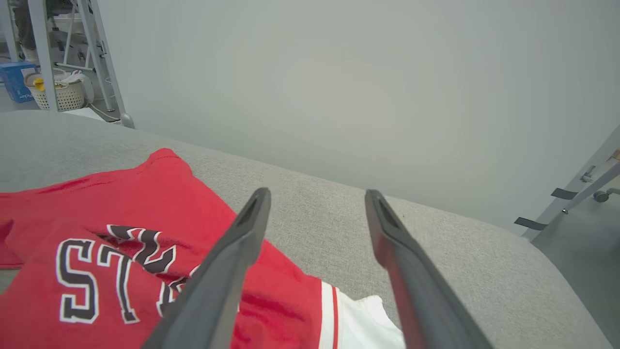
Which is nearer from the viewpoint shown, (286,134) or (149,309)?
(149,309)

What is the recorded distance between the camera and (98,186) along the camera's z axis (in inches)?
10.67

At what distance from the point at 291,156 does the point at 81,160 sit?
1.272 feet

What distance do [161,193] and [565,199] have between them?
0.725 m

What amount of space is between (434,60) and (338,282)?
395 mm

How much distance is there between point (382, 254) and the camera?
0.085 m

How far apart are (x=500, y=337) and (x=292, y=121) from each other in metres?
0.481

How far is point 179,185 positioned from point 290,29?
13.76 inches

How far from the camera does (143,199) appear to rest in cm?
26.9

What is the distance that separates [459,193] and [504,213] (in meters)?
0.112

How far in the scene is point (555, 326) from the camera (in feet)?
0.789

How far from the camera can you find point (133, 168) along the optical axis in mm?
308

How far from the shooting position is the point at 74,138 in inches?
14.20

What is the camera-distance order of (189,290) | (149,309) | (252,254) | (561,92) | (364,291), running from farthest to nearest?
(561,92)
(364,291)
(149,309)
(252,254)
(189,290)

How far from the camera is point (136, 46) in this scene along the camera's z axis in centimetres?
57.2

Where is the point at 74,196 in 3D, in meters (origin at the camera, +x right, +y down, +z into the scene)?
(-0.259, 0.026, 0.253)

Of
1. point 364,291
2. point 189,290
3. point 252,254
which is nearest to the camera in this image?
point 189,290

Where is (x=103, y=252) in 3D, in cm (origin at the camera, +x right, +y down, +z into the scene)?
(-15.2, 5.9, 17.0)

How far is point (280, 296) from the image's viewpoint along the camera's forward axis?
0.606ft

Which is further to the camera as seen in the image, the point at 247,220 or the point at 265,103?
the point at 265,103

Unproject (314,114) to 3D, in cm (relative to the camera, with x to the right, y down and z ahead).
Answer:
(1.1, -12.8, 52.2)

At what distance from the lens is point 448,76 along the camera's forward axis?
41.3 centimetres
